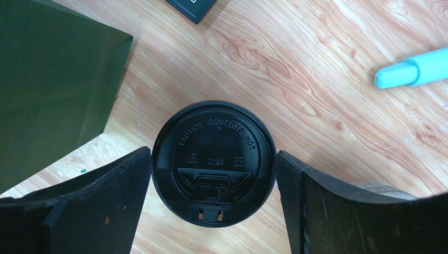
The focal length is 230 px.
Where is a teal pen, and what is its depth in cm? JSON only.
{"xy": [422, 69], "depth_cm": 22.9}
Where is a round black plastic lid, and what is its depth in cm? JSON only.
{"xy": [213, 152], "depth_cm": 14.3}
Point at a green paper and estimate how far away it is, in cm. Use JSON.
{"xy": [44, 129], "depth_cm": 14.4}
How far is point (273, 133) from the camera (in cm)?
25.6
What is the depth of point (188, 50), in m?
0.246
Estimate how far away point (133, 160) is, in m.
0.121
